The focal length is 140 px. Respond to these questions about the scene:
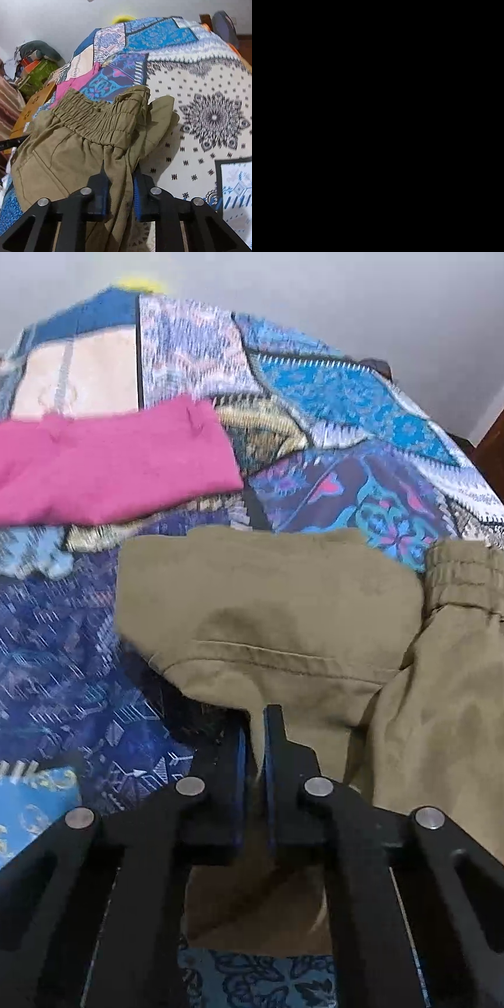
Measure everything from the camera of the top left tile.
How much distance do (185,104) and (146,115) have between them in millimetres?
82

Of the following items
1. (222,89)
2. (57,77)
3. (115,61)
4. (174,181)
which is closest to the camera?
(174,181)

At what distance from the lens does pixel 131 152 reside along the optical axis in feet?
0.43

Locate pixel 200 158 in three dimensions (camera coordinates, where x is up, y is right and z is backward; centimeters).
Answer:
(-3.6, 8.8, -14.2)

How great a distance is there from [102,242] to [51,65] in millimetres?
1911

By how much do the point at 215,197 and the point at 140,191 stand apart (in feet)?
0.30

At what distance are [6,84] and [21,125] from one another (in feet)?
3.99

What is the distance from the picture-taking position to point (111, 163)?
0.400 feet

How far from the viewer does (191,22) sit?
0.37 m

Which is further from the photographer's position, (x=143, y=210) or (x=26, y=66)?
(x=26, y=66)

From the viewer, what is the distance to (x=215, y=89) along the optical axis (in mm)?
192

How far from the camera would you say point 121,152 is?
0.424ft

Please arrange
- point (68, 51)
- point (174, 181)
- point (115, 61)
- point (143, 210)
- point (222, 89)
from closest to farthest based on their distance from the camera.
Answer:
1. point (143, 210)
2. point (174, 181)
3. point (222, 89)
4. point (115, 61)
5. point (68, 51)

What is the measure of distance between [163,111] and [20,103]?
1886 millimetres

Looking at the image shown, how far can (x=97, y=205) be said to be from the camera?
2.60 inches

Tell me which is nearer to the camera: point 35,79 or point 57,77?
point 57,77

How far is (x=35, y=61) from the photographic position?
4.256 feet

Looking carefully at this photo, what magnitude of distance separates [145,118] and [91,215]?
0.12 metres

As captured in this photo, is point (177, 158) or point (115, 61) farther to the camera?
point (115, 61)

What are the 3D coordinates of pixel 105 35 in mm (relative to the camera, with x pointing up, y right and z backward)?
(459, -98, -592)

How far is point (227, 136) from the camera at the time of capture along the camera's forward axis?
0.14 meters

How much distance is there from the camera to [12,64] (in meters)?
1.34

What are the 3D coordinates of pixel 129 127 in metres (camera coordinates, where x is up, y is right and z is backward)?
(-0.002, 0.004, -0.138)
